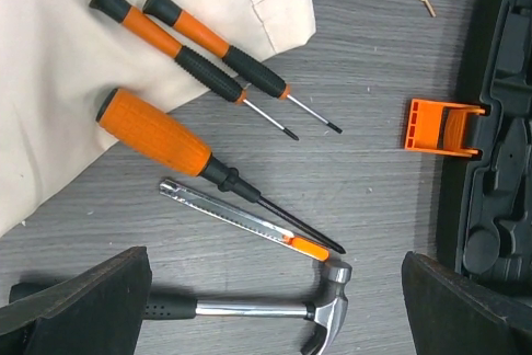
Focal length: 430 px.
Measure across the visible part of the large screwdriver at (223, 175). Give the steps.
Actual size ~ 17.6 cm
Endpoints: (103, 103), (334, 241)
Apparent size = sqrt((334 - 103)**2 + (241 - 103)**2) = 269 px
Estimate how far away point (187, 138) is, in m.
0.245
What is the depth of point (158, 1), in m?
0.222
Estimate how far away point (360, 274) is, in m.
0.324
